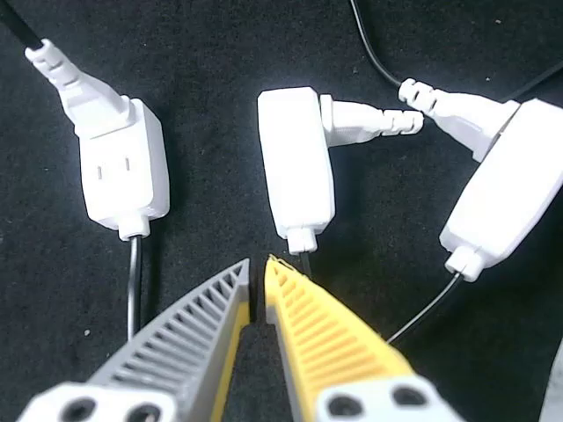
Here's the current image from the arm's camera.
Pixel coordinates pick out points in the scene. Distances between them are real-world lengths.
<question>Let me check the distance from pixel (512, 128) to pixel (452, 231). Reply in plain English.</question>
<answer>Pixel (512, 128) and pixel (452, 231) are 34 mm apart.</answer>
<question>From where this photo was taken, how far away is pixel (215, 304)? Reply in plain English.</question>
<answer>The distance from the camera to pixel (215, 304) comes out to 109 mm.</answer>
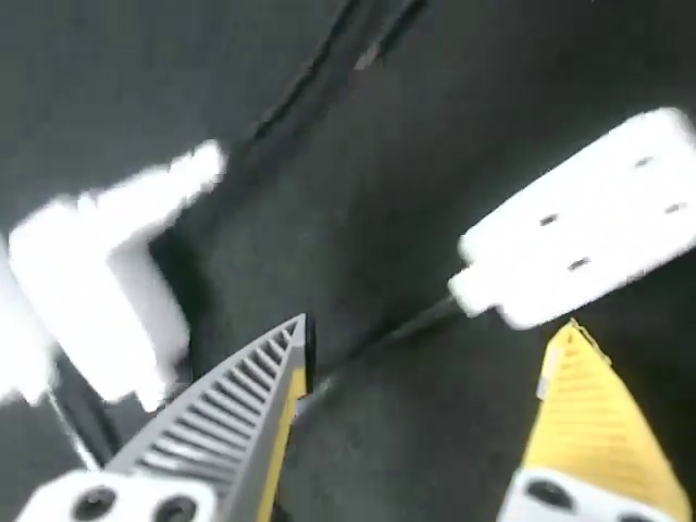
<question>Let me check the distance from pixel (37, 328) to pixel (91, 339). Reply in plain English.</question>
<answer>Pixel (37, 328) and pixel (91, 339) are 35 mm apart.</answer>
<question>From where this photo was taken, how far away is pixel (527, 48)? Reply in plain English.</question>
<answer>The distance from the camera to pixel (527, 48) comes out to 127 mm.</answer>
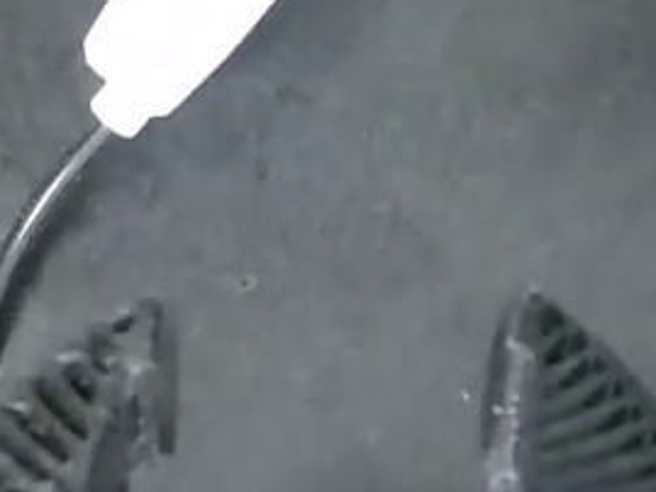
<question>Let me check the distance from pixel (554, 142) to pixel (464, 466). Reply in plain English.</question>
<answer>Pixel (554, 142) and pixel (464, 466) are 71 mm apart.</answer>
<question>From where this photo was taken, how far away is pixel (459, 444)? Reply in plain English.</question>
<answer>The distance from the camera to pixel (459, 444) comes out to 234 mm.</answer>
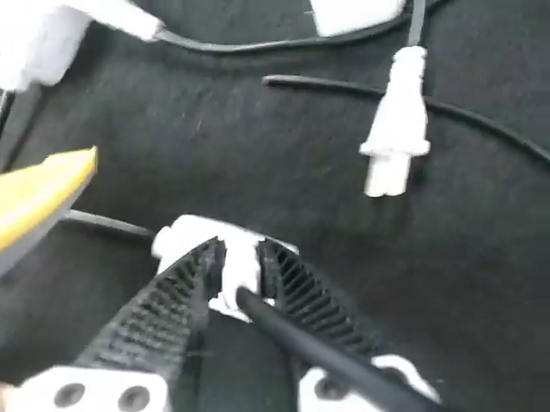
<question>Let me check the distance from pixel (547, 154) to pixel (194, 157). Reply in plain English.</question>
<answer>Pixel (547, 154) and pixel (194, 157) are 130 mm apart.</answer>
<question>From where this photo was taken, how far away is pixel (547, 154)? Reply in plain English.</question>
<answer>The distance from the camera to pixel (547, 154) comes out to 133 mm.</answer>
